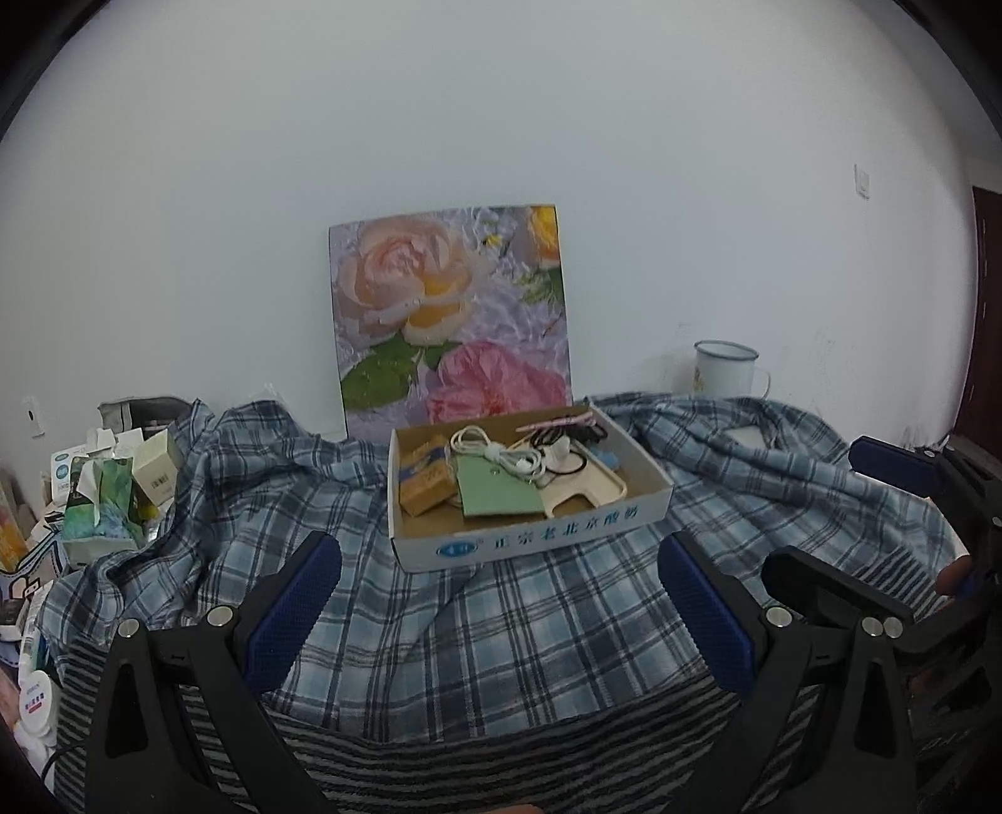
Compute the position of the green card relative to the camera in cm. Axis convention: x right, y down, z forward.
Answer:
(-1.1, 6.0, 33.5)
